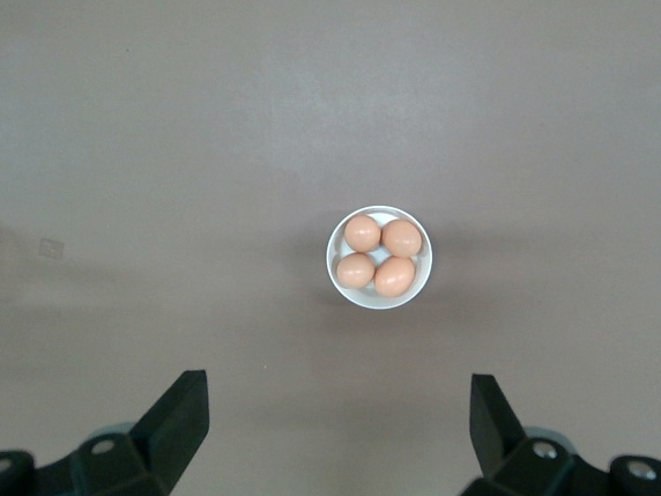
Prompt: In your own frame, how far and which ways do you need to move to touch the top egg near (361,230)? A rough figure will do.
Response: 0.00 m right, then 0.01 m up, then 0.34 m forward

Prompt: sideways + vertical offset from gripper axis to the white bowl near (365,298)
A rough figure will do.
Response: 0.01 m right, then 0.07 m down

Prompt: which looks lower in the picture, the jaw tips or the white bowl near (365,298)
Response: the jaw tips

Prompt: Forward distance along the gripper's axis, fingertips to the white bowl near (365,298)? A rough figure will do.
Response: 0.35 m

